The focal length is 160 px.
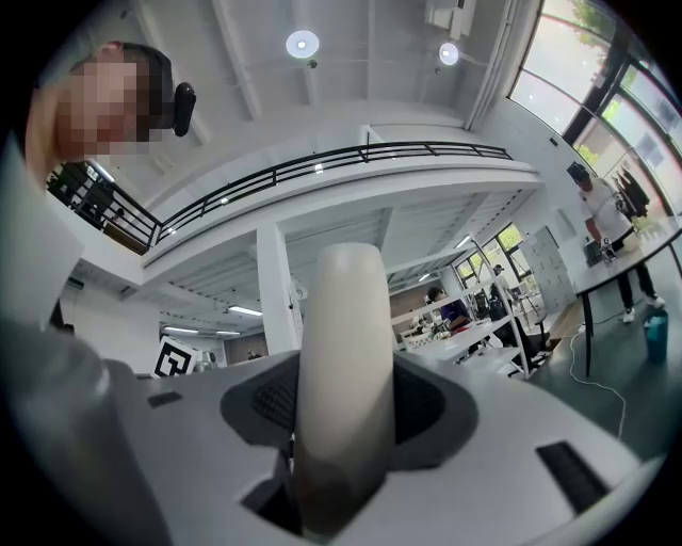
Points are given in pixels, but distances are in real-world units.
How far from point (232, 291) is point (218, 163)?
2.712 meters

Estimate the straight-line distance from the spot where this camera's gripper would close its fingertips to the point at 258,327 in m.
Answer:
6.914

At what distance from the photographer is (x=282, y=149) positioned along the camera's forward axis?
267.9cm

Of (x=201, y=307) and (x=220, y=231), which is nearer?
(x=220, y=231)

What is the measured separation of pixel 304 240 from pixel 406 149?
2.237 metres

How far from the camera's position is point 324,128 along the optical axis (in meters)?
2.545

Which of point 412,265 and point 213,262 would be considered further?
point 213,262

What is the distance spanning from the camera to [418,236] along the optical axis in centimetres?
322.1

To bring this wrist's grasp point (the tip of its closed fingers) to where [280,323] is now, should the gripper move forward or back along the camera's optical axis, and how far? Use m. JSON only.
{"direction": "forward", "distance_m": 1.052}

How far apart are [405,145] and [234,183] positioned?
9.474 ft

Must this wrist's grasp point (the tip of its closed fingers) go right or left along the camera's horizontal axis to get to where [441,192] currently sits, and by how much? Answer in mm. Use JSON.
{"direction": "right", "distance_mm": 1199}

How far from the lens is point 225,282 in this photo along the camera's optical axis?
2.625 metres

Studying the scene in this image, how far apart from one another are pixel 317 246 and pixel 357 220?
0.789 m

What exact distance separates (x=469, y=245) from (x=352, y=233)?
1.655m

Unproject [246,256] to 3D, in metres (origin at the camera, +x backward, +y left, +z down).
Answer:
(-2.220, 1.533, -0.236)

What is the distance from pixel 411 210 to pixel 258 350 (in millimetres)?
6932

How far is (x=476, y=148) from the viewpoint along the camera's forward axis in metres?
2.258

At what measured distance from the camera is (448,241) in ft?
11.649

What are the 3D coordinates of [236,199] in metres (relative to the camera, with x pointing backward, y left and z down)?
(-1.946, 1.608, -1.046)

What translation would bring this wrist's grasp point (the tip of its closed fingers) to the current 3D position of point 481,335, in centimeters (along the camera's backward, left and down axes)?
(-101.8, -120.2, 51.3)

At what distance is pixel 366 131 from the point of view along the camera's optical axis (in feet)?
9.303

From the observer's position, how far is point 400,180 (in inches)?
64.70

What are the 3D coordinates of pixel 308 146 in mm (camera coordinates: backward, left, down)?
(-2804, 798, -2616)

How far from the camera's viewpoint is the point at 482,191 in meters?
1.833

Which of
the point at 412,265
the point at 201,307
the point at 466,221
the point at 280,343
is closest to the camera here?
the point at 280,343

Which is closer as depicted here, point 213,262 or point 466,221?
point 213,262

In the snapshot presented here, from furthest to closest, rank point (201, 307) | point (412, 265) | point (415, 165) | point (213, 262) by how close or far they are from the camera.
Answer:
point (201, 307)
point (213, 262)
point (415, 165)
point (412, 265)
